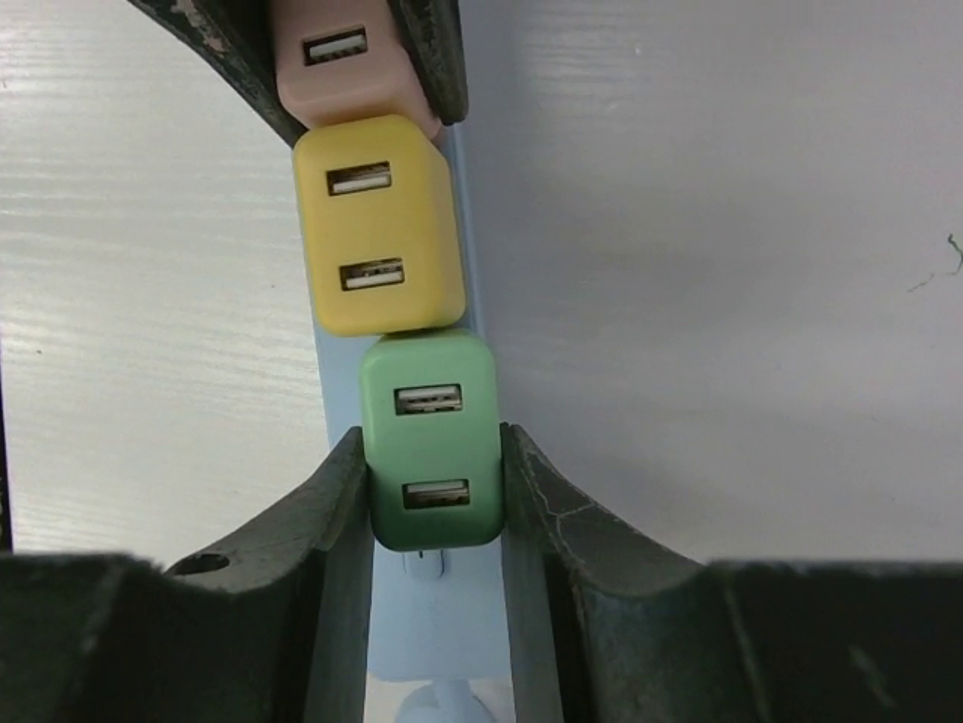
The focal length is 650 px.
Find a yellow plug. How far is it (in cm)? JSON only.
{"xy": [370, 169], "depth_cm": 12.0}
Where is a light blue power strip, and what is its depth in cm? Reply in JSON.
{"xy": [437, 613], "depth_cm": 16.3}
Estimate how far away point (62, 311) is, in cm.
22.7
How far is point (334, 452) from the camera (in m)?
0.12
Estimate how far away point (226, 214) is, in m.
0.21
